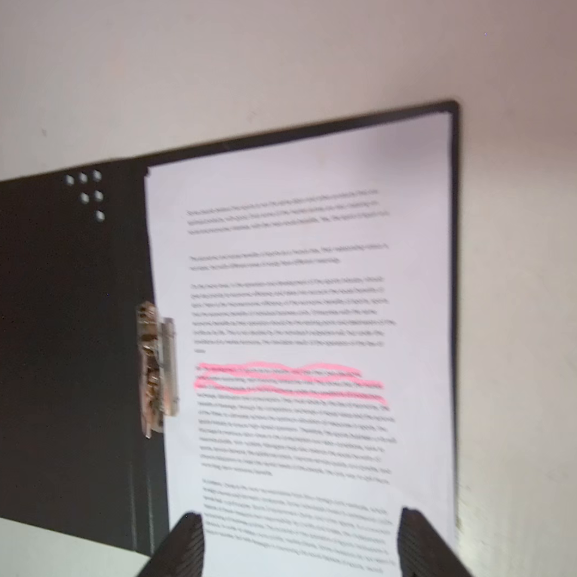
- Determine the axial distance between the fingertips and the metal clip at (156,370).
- roughly 18.6 cm
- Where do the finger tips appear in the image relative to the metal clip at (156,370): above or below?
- below
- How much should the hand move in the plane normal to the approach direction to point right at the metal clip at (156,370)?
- left: 11.0 cm; down: 7.8 cm
